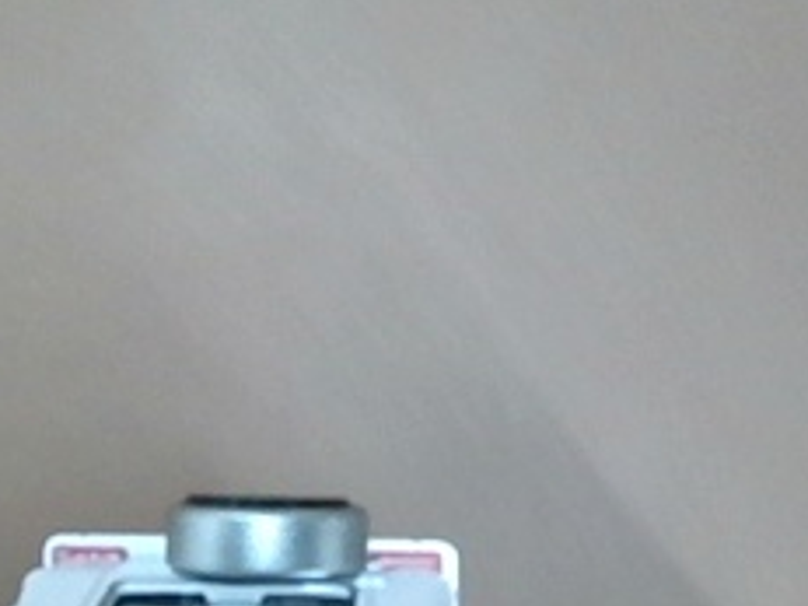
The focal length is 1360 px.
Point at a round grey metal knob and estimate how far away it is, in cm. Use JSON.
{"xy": [222, 534], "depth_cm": 13.8}
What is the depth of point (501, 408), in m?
0.31
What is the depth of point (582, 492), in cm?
31.5
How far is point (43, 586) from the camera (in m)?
0.14
